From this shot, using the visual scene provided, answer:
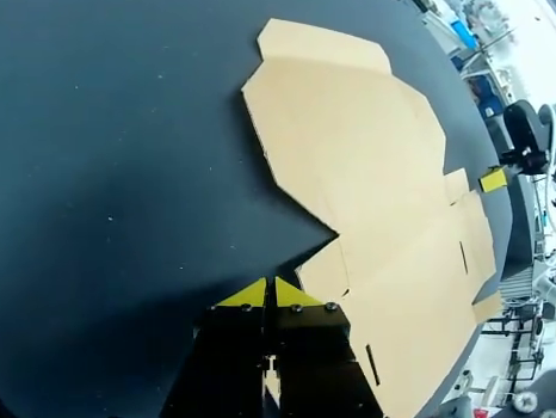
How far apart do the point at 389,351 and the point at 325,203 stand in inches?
5.27

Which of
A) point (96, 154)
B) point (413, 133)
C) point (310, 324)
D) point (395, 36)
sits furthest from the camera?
point (395, 36)

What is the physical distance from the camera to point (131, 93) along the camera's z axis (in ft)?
0.389

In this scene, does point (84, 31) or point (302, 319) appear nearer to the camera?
point (302, 319)

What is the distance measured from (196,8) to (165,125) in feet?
0.402

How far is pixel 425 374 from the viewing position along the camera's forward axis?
18.2cm

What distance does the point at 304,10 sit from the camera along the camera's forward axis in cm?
21.4

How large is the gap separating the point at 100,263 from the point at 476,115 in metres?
0.753

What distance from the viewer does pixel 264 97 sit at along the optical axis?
15.2 centimetres

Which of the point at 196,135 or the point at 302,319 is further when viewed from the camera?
the point at 196,135

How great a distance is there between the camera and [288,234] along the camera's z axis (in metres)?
0.146

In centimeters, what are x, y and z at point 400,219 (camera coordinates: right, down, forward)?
(10.3, 1.0, 19.5)

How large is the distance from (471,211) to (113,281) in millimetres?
397

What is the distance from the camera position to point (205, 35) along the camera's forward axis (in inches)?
5.91

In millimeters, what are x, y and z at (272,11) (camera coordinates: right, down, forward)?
(-3, -192, 190)

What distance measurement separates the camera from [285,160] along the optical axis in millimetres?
146

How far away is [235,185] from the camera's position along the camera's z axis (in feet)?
0.451

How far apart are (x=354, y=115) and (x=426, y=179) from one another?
10.9 cm

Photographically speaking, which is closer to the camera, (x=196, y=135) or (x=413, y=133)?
(x=196, y=135)

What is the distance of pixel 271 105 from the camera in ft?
0.504

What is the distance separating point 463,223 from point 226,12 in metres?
0.359

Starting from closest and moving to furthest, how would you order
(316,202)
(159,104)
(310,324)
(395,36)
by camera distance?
(310,324), (159,104), (316,202), (395,36)

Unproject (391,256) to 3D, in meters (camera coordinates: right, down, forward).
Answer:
(0.090, 0.038, 0.183)
